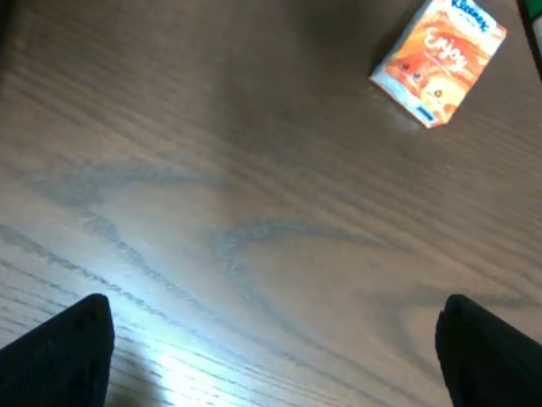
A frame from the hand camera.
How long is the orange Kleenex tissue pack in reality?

7.5 cm

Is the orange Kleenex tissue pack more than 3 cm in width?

yes

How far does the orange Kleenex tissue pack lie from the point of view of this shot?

25.6 cm

